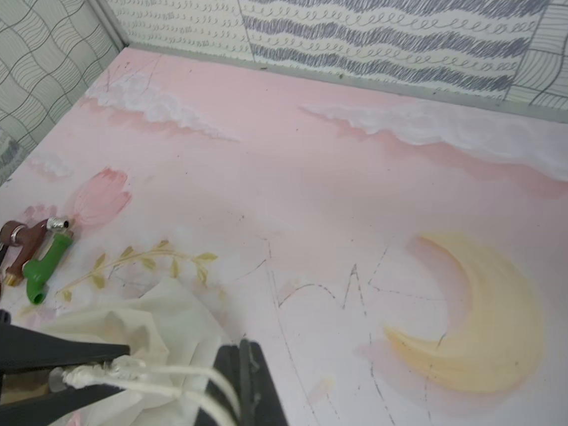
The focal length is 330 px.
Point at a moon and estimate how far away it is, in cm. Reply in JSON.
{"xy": [487, 354], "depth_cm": 31.9}
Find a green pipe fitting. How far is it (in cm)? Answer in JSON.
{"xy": [39, 269], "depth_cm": 50.0}
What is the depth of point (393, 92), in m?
0.531
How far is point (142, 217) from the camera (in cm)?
52.8
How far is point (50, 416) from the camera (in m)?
0.163
